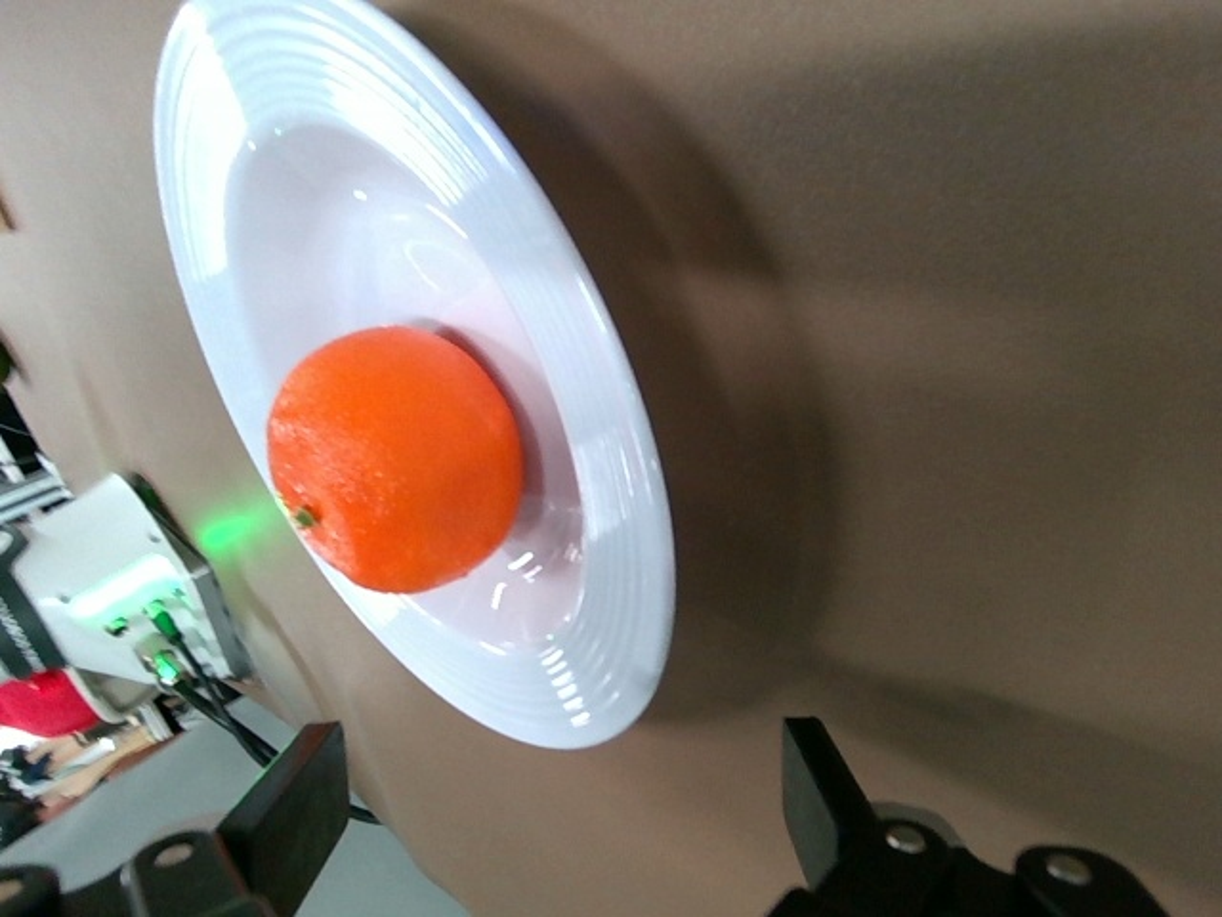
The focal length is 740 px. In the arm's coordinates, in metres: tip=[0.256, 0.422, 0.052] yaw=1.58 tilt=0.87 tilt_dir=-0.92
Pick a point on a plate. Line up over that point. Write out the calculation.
Plate: at (346, 195)
Going straight down, the gripper lands at: (627, 677)
Error right in the picture ~ -0.121 m
Error up in the picture ~ 0.088 m
Picture right, in the arm's axes = (cos(yaw), sin(yaw)) = (cos(1.58), sin(1.58)) = (-0.009, 1.000)
Picture up, in the arm's axes = (-sin(yaw), cos(yaw)) = (-1.000, -0.009)
Move = error right * picture right + error up * picture up = -0.121 * (-0.009, 1.000) + 0.088 * (-1.000, -0.009) = (-0.087, -0.122) m
New position = tip + move = (0.256, 0.422) + (-0.087, -0.122) = (0.169, 0.300) m
Distance to move = sqrt((-0.087)**2 + (-0.122)**2) = 0.150 m
Lined up before moving (within 0.02 m)? 0.150 >= 0.02, so no
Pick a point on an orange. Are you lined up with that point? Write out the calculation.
Orange: at (392, 430)
Going straight down, the gripper lands at: (627, 677)
Error right in the picture ~ -0.069 m
Error up in the picture ~ 0.046 m
Picture right, in the arm's axes = (cos(yaw), sin(yaw)) = (cos(1.58), sin(1.58)) = (-0.009, 1.000)
Picture up, in the arm's axes = (-sin(yaw), cos(yaw)) = (-1.000, -0.009)
Move = error right * picture right + error up * picture up = -0.069 * (-0.009, 1.000) + 0.046 * (-1.000, -0.009) = (-0.045, -0.069) m
New position = tip + move = (0.256, 0.422) + (-0.045, -0.069) = (0.211, 0.353) m
Distance to move = sqrt((-0.045)**2 + (-0.069)**2) = 0.082 m
Lined up (within 0.02 m)? 0.082 >= 0.02, so no
